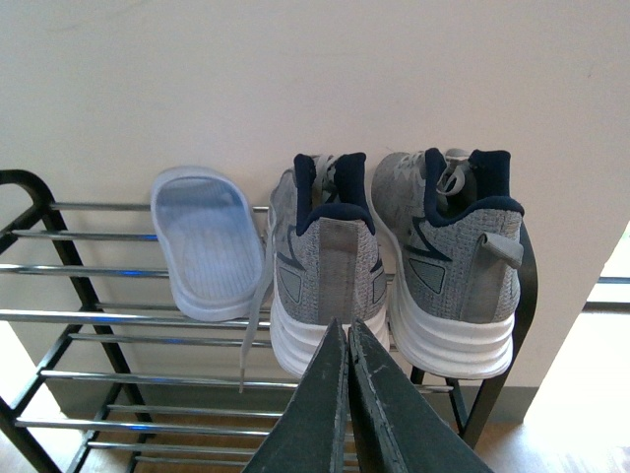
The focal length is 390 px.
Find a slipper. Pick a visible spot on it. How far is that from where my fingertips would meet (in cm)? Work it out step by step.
Where the fingertips would meet: pixel (346, 329), depth ≈ 10.0 cm
Slipper: pixel (209, 240), depth ≈ 36.2 cm
Forward = object depth − fingertip depth = 36.2 − 10.0 = 26.2 cm
Right of the fingertips ≈ -10.6 cm
Down from the fingertips ≈ -2.3 cm
Straight-line distance = √(forward² + right² + down²) = √(26.2² + (-10.6)² + (-2.3)²) = 28.4 cm
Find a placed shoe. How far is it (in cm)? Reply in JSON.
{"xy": [469, 253], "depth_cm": 20.2}
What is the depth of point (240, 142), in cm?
43.6
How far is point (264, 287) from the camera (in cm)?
29.8
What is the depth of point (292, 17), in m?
0.366
